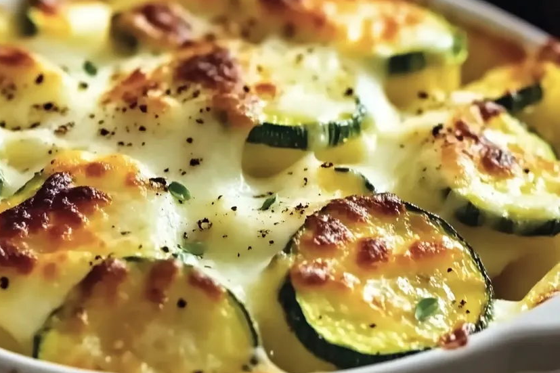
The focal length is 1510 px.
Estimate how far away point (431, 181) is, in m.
0.395
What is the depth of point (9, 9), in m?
0.485
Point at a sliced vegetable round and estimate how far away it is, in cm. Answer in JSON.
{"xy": [150, 324], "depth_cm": 34.8}
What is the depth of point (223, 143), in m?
0.402
